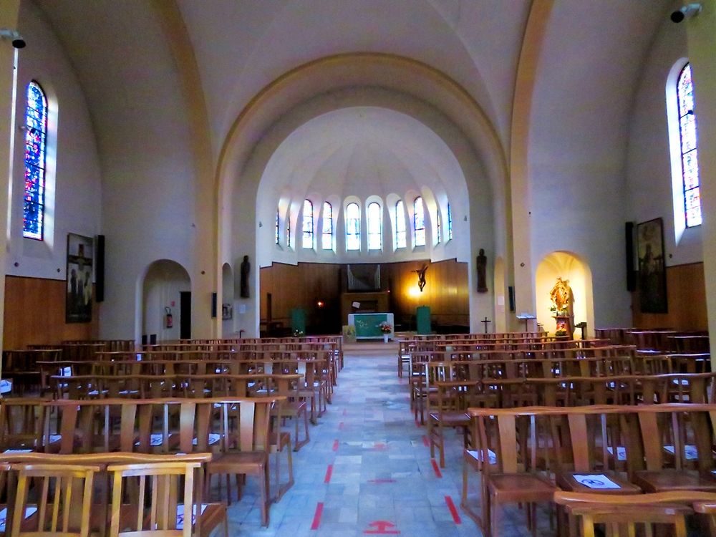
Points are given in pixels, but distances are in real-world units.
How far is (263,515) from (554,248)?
38.9ft

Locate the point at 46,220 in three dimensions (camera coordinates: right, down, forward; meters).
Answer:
(-7.39, -1.15, 11.18)

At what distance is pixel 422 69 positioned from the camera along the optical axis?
13.1 metres

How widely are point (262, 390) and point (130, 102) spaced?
33.8 feet

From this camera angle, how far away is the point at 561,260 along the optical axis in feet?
50.3

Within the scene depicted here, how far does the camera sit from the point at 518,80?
11570mm

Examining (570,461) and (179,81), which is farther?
(179,81)

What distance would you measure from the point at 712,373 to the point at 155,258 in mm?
12733

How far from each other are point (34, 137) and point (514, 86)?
38.2ft

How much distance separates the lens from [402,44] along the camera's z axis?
12.6 meters

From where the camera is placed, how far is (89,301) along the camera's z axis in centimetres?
1267

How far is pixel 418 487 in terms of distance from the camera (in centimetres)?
375

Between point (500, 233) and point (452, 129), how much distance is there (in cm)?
371

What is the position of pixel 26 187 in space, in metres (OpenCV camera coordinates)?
(-7.52, -1.82, 10.68)

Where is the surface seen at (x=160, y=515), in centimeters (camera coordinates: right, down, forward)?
(-83, 104, 199)

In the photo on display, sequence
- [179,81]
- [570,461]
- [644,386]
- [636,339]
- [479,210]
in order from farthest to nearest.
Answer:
[479,210]
[179,81]
[636,339]
[644,386]
[570,461]

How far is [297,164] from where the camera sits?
17.8m

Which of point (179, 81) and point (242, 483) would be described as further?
point (179, 81)

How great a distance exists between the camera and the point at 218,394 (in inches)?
189

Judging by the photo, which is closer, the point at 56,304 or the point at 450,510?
the point at 450,510

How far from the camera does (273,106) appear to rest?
46.0ft

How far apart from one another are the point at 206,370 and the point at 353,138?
14.3m

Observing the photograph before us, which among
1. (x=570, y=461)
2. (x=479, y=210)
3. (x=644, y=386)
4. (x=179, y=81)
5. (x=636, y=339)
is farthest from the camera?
(x=479, y=210)
